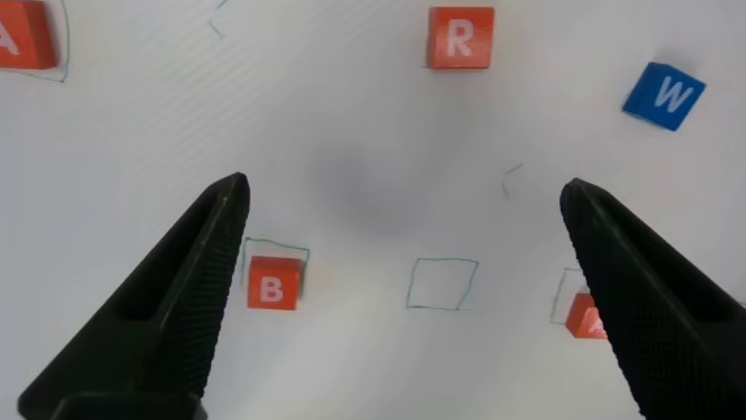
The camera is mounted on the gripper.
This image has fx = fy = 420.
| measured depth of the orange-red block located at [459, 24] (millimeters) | 204 |
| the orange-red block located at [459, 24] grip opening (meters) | 0.03 |
